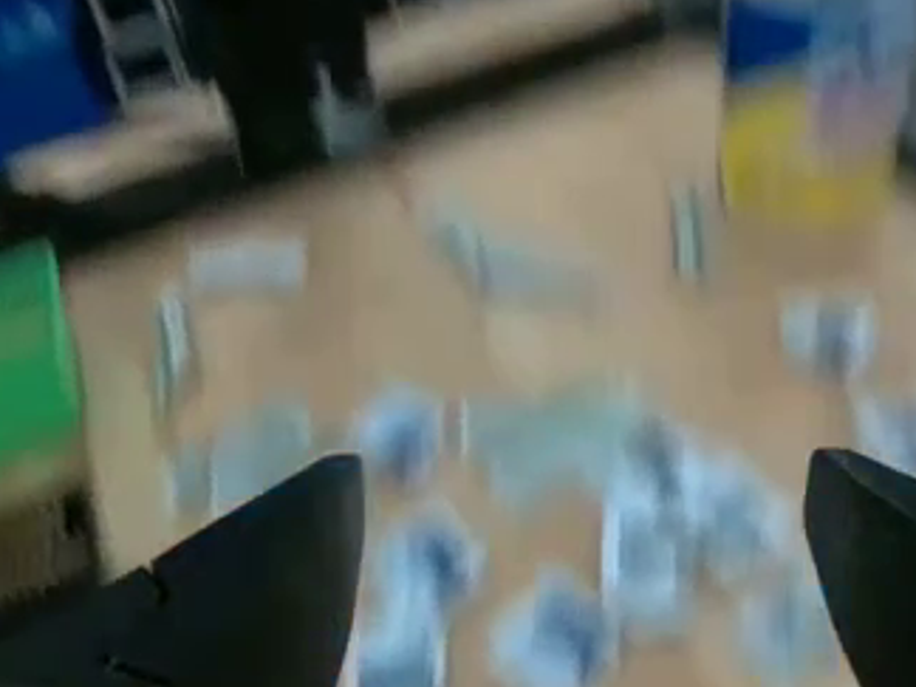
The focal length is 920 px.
How far are the pincers' tips from the packets @ <646, 566>?
33.3 cm from the fingertips.

